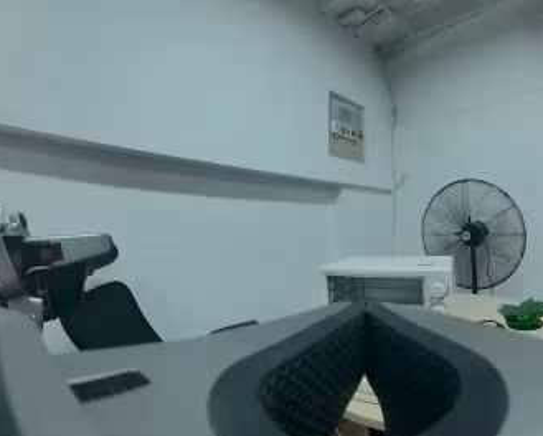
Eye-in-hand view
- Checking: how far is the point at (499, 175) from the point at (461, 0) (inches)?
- I get 70.3 in.
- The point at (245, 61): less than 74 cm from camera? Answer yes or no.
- No
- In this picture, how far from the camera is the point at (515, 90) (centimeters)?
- Roughly 117.2 cm from the viewpoint.
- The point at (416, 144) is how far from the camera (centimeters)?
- 205.0 cm or so.
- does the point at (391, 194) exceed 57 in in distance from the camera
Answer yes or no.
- Yes
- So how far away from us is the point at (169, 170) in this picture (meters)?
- It's 1.434 m away.
